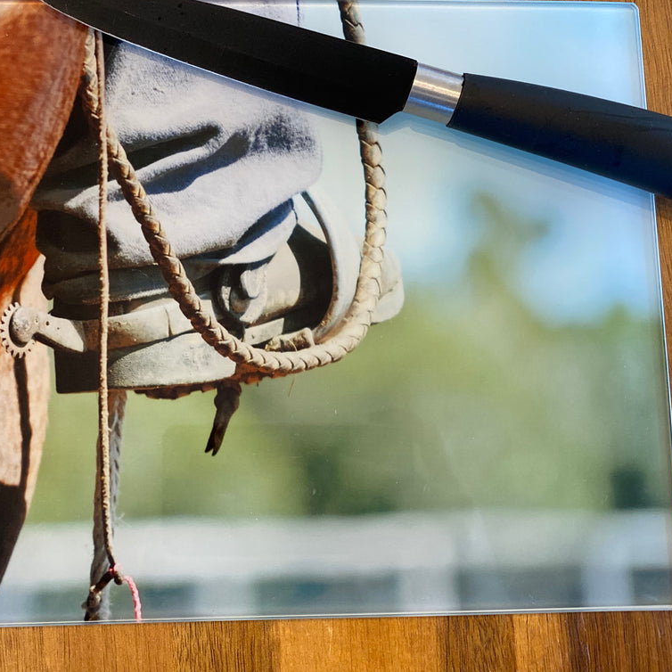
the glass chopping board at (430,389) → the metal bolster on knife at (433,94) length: 12.8 cm
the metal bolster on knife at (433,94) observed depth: 32.0 cm
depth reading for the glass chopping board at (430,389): 31.7 cm
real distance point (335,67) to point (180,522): 20.5 cm
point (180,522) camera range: 30.9 cm
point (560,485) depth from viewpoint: 31.5 cm
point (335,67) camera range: 31.7 cm
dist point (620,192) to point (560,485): 13.5 cm
